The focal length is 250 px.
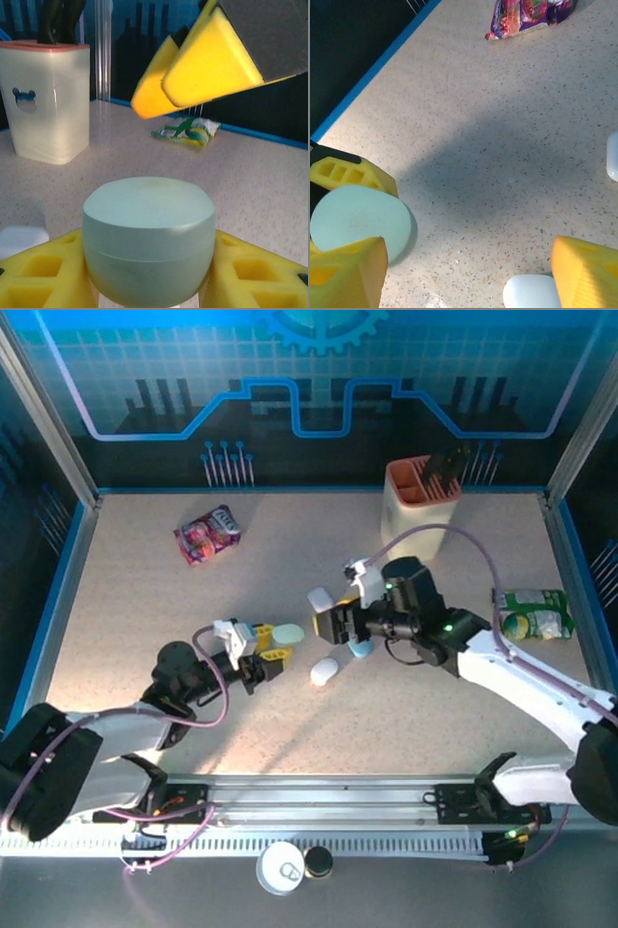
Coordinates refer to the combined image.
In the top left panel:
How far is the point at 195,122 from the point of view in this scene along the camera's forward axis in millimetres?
622

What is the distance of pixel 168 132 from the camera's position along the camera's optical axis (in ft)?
1.922

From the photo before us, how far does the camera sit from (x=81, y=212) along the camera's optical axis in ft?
1.154

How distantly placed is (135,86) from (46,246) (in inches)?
32.19

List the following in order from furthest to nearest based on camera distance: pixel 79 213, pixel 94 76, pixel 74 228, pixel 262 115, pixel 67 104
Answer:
pixel 94 76, pixel 262 115, pixel 67 104, pixel 79 213, pixel 74 228

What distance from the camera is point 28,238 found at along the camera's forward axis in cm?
27.6

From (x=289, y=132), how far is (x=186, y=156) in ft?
1.117

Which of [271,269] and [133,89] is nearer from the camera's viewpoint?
[271,269]

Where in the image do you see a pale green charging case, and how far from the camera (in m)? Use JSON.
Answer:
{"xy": [147, 234], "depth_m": 0.057}

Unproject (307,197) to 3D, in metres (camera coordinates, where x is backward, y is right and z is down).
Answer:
(-0.430, 0.260, 0.075)

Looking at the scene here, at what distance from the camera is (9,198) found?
0.361m

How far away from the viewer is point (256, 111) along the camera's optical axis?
699 millimetres

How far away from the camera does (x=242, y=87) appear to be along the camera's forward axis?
10.3cm

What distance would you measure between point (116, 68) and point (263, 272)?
0.864 meters

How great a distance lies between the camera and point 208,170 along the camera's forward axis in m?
0.487

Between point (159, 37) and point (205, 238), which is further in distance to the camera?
point (159, 37)

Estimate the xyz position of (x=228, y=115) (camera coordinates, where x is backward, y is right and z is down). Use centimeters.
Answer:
(-74.1, 21.8, -11.4)

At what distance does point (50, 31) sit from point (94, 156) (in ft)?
0.769
